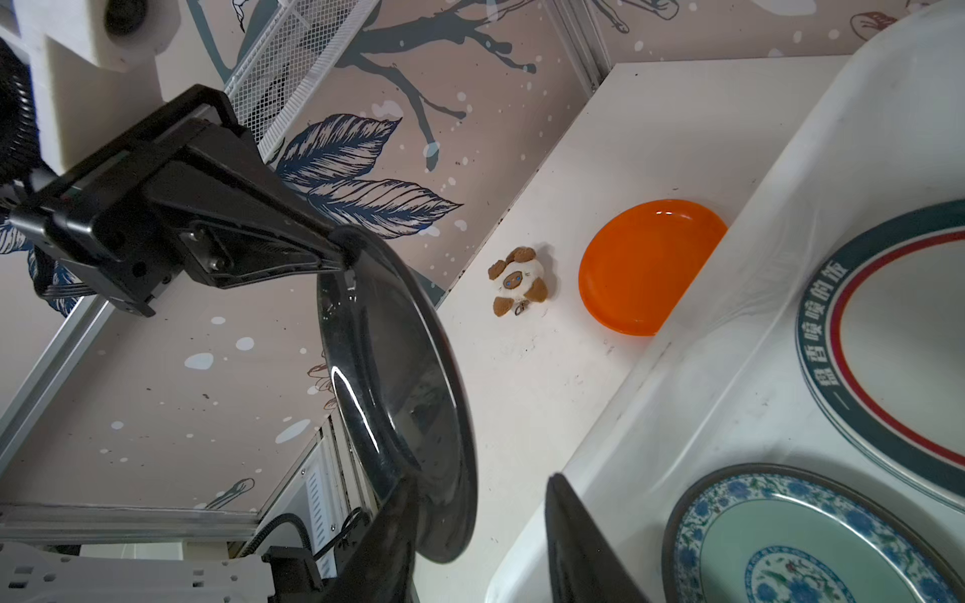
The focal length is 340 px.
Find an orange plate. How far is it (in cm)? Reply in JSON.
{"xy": [647, 267], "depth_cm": 36.9}
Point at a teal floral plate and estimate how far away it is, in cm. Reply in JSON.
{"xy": [782, 548], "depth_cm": 22.9}
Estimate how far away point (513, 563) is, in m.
0.20
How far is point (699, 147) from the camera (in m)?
0.40
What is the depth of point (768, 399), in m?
0.26
